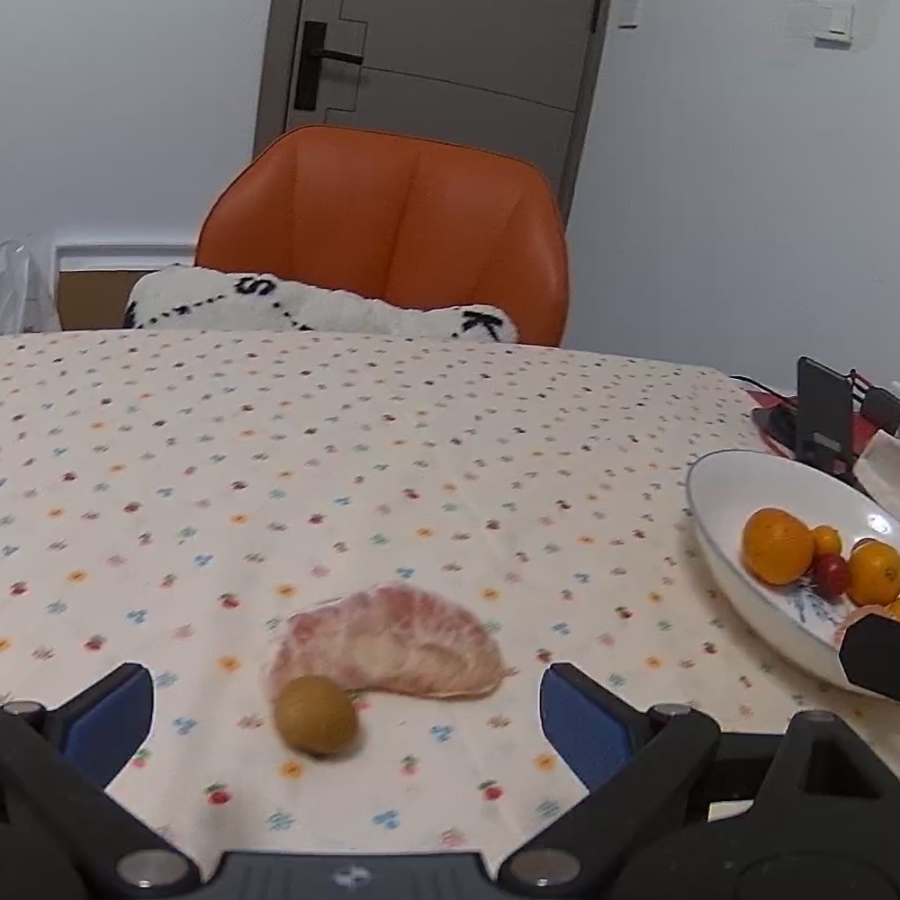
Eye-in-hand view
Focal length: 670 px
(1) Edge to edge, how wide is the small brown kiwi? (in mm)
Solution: roughly 27 millimeters
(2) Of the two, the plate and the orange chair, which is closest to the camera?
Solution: the plate
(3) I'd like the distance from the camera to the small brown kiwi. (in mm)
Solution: roughly 203 millimeters
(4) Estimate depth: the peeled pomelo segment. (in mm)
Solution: roughly 239 millimeters
